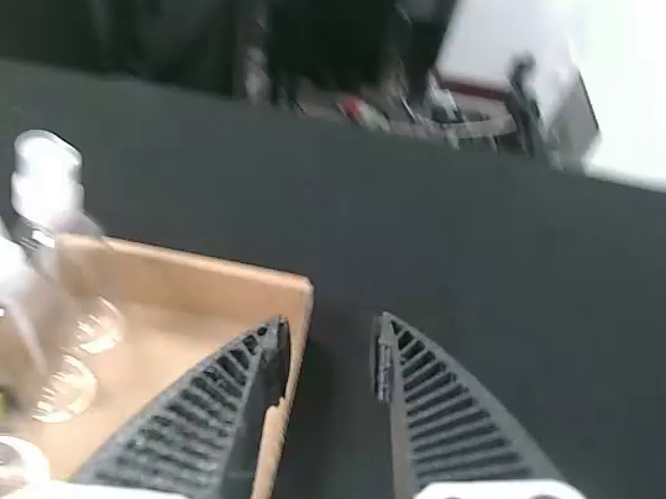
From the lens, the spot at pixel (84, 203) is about 380 mm away.
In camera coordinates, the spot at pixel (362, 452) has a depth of 308 mm.
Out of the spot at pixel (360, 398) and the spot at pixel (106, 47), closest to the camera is the spot at pixel (360, 398).
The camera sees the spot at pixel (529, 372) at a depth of 344 mm.
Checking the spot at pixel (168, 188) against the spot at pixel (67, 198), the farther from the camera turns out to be the spot at pixel (168, 188).
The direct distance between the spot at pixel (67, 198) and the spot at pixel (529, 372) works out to 277 mm.
